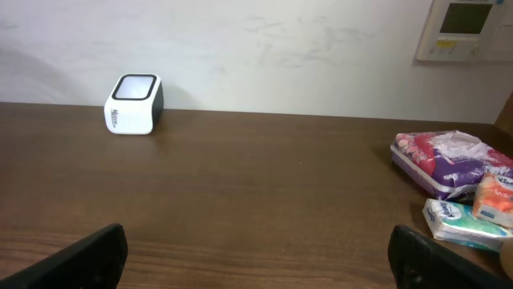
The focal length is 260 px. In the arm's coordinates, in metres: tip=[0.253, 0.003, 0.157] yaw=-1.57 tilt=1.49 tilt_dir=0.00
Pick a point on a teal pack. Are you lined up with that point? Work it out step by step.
Teal pack: pixel (459, 222)
Going straight down, the gripper lands: below the picture
Gap right in the picture ≈ 0.229 m
Gap up in the picture ≈ 0.143 m
Picture right, in the arm's axes = (cos(yaw), sin(yaw)) = (cos(-1.57), sin(-1.57)) = (0.001, -1.000)
Picture up, in the arm's axes = (-sin(yaw), cos(yaw)) = (1.000, 0.001)
Move = gap right · picture right + gap up · picture up = 0.229 · (0.001, -1.000) + 0.143 · (1.000, 0.001) = (0.143, -0.229) m
Target = tip + move = (0.253, 0.003) + (0.143, -0.229) = (0.396, -0.226) m
Distance to move = √(0.143² + (-0.229)²) = 0.270 m
Lined up (within 0.02 m)? 0.270 ≥ 0.02, so no
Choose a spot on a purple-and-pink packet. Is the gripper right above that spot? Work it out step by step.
Purple-and-pink packet: pixel (449, 160)
Going straight down, the gripper lands: below the picture
Gap right in the picture ≈ 0.267 m
Gap up in the picture ≈ 0.233 m
Picture right, in the arm's axes = (cos(yaw), sin(yaw)) = (cos(-1.57), sin(-1.57)) = (0.001, -1.000)
Picture up, in the arm's axes = (-sin(yaw), cos(yaw)) = (1.000, 0.001)
Move = gap right · picture right + gap up · picture up = 0.267 · (0.001, -1.000) + 0.233 · (1.000, 0.001) = (0.233, -0.267) m
Target = tip + move = (0.253, 0.003) + (0.233, -0.267) = (0.486, -0.264) m
Distance to move = √(0.233² + (-0.267)²) = 0.354 m
Lined up (within 0.02 m)? 0.354 ≥ 0.02, so no
